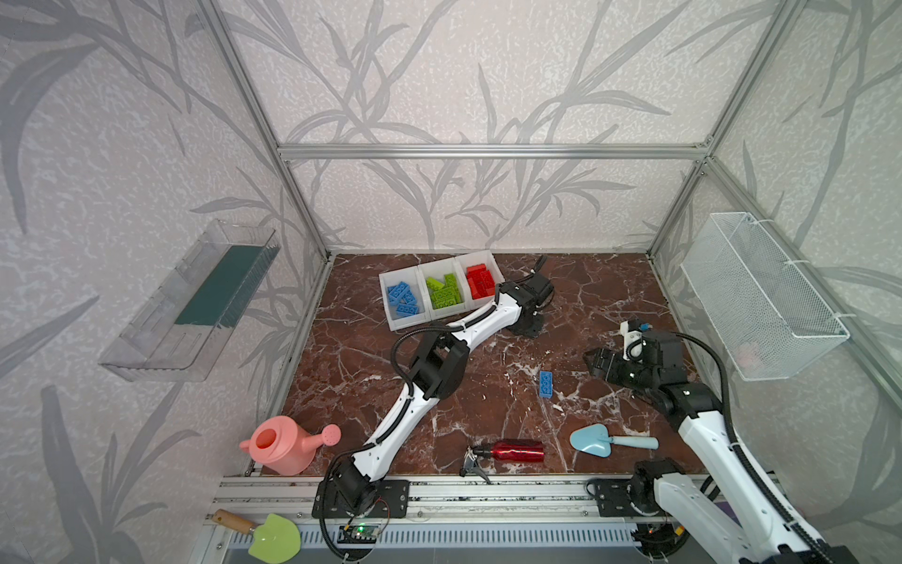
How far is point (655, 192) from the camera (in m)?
1.10
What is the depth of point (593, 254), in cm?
122.7
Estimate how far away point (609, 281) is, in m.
1.16
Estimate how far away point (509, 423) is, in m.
0.86
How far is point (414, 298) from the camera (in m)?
1.07
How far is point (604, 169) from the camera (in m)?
1.04
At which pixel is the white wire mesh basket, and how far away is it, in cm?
(758, 320), 80.2 cm
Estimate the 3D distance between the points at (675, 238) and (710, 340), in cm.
59.3
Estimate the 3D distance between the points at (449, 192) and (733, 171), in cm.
78.0
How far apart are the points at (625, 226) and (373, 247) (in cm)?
90.3
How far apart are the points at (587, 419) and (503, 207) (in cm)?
67.6
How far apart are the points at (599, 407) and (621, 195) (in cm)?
65.5
